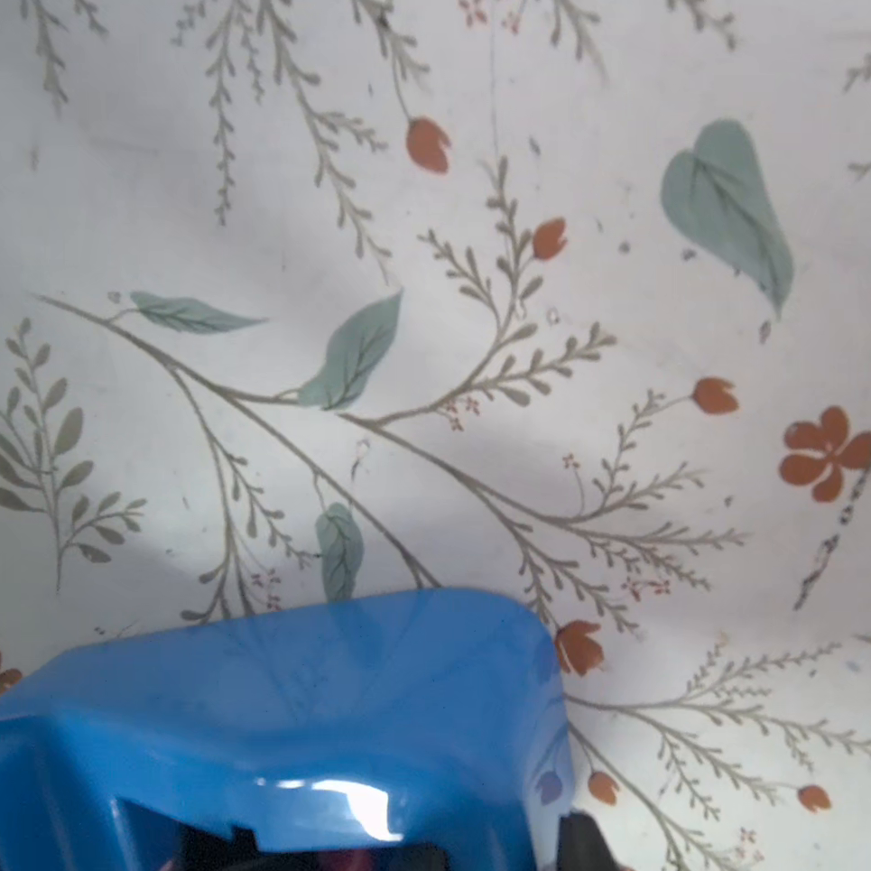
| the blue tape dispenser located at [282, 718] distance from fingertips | 0.042 meters |
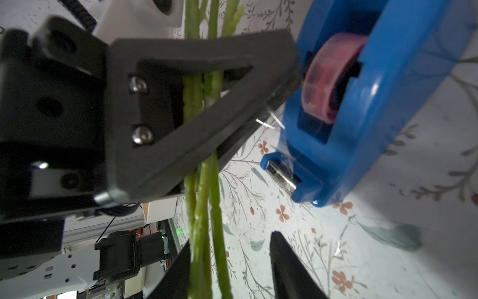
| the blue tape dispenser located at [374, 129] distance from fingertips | 0.087 meters |
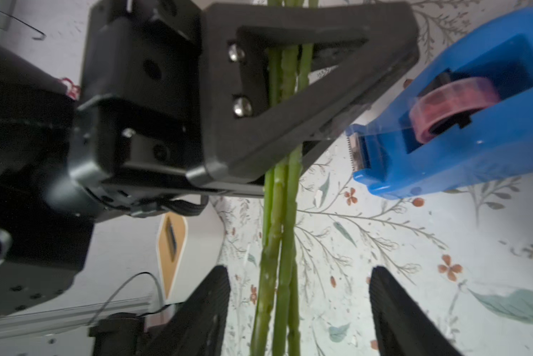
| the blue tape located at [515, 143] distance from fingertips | 0.100 meters |
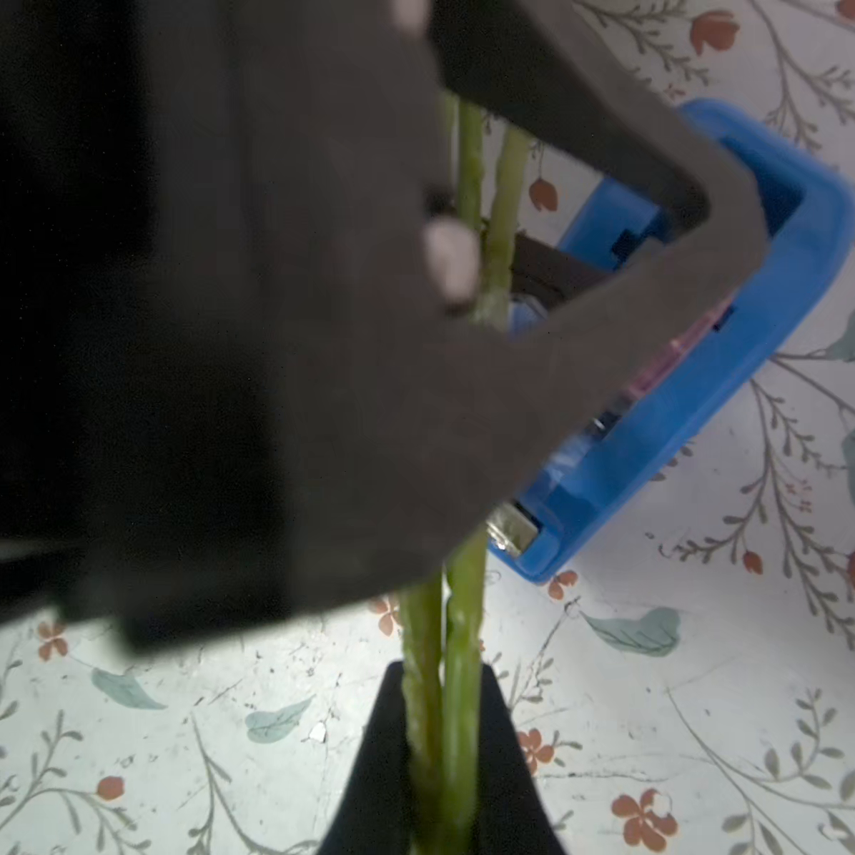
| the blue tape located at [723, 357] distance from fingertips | 0.090 meters |
